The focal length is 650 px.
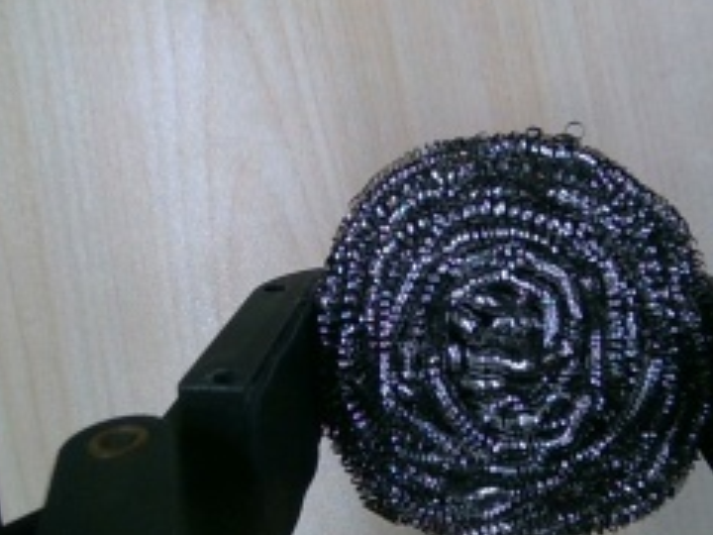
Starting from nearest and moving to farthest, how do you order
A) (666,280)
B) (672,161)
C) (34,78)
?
(666,280) < (672,161) < (34,78)

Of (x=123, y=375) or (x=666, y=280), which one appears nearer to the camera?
(x=666, y=280)

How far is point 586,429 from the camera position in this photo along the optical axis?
79mm

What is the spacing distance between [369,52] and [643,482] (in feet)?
0.351

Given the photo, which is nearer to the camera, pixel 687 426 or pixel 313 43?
pixel 687 426

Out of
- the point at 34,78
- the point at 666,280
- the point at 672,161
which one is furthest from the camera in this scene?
the point at 34,78

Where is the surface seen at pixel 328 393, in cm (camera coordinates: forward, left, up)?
(8.7, 0.3, -1.7)

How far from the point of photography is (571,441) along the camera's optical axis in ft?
0.260

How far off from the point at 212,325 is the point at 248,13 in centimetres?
7.1

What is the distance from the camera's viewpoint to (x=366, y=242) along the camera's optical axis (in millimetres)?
85

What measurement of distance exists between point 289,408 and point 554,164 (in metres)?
0.045

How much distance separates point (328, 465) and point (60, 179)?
0.289 ft

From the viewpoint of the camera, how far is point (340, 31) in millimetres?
147

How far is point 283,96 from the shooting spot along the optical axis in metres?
0.149

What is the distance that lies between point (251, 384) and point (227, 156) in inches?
3.55

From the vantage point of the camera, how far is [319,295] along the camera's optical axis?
0.088 meters

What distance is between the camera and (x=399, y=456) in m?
0.084

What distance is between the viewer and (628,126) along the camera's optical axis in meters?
0.138

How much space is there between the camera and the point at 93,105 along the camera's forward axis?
155 millimetres

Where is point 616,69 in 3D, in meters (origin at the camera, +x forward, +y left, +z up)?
(0.139, -0.058, 0.045)

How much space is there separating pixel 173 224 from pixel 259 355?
0.084 meters

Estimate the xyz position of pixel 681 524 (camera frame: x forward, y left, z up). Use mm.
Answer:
(134, -72, -57)

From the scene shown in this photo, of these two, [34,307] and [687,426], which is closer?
[687,426]
